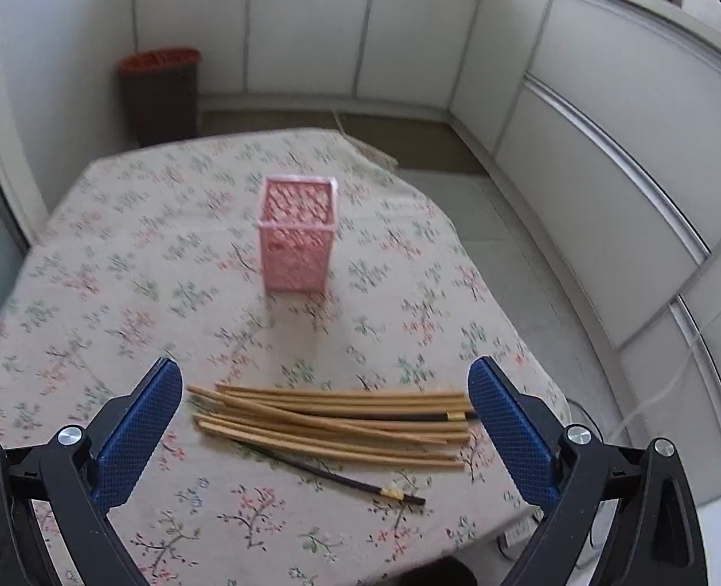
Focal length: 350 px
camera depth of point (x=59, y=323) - 28.7 cm
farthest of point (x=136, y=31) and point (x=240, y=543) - Point (x=136, y=31)
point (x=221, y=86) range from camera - 103.0 cm
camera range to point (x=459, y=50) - 106.1 cm
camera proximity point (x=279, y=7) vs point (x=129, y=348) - Point (x=129, y=348)
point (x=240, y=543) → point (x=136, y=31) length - 135.0 cm
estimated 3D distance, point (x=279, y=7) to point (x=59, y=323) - 110.4 cm
